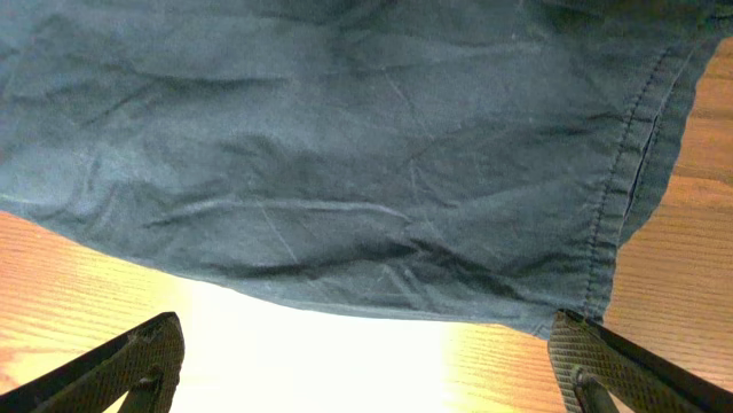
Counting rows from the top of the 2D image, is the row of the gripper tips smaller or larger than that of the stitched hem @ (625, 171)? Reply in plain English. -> The row number is larger for the gripper tips.
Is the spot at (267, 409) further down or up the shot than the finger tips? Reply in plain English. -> In the shot, the spot at (267, 409) appears further down.
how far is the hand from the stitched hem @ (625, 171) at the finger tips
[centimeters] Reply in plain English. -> The stitched hem @ (625, 171) lies roughly 17.4cm from the fingertips.
